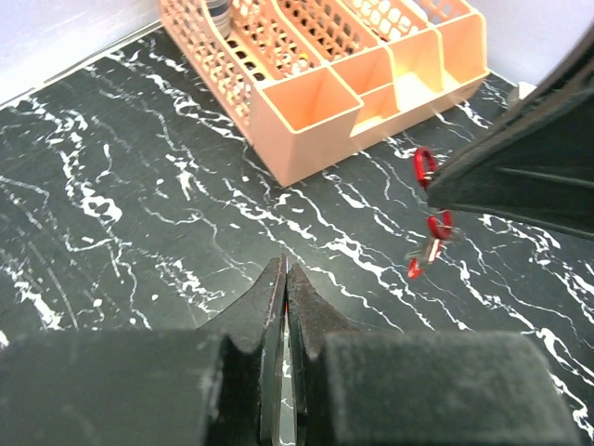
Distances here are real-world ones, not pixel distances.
The spot at <385, 282> and the spot at <436, 179> sit about 20.3 centimetres from each other.
The range from the camera to the spot at <586, 261> is 40.9 centimetres.
Depth-wise, the spot at <109, 124> exceeds the spot at <436, 179> by 23.3 centimetres.
The distance between the camera and the spot at <385, 282> comes out to 36.5 centimetres.
The z-distance from the camera to the spot at <130, 426> is 2.9 centimetres.
The spot at <510, 177> lies at roughly 15.8 centimetres from the camera.
